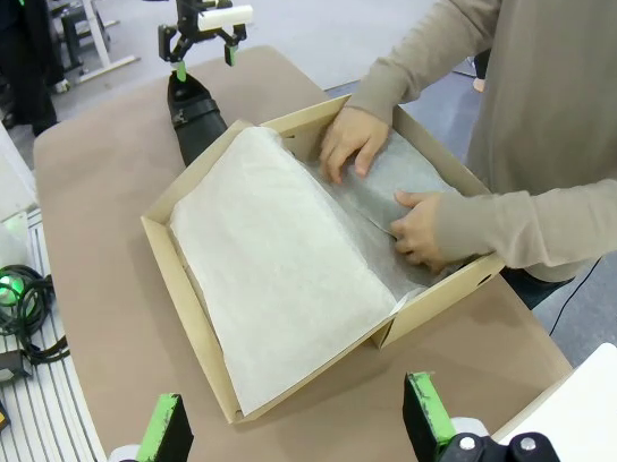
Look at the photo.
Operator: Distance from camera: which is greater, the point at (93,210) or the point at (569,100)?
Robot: The point at (93,210)
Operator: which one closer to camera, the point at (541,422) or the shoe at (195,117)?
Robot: The point at (541,422)
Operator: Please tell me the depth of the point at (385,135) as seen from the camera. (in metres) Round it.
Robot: 0.55 m
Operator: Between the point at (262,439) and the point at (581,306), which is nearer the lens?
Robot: The point at (262,439)
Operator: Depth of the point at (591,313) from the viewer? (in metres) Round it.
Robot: 1.25 m
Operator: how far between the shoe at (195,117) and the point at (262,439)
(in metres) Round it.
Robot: 0.58 m
